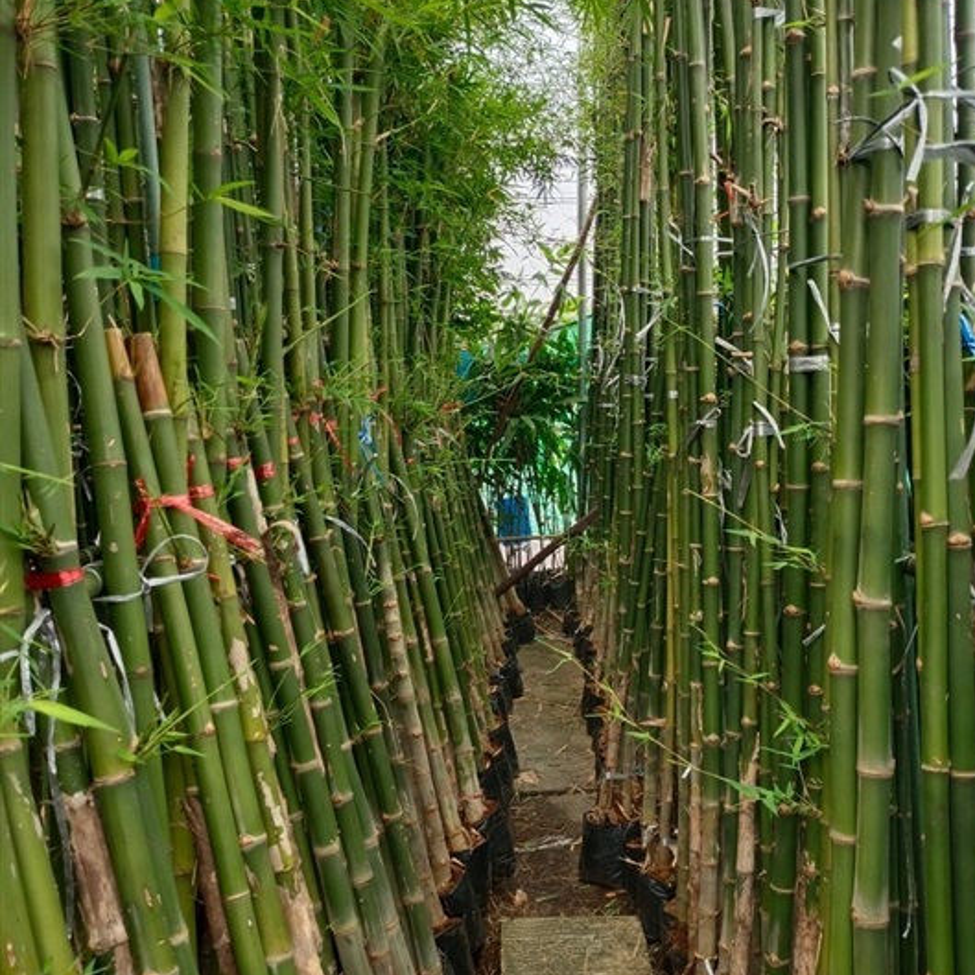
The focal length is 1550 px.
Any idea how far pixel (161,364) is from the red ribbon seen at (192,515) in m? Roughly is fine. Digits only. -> 0.2
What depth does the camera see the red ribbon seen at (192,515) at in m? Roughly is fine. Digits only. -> 2.0
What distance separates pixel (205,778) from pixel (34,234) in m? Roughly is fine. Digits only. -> 0.7
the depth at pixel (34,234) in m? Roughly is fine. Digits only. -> 1.7
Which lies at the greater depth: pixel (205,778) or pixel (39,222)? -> pixel (205,778)
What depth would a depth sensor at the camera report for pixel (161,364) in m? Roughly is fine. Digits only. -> 1.9
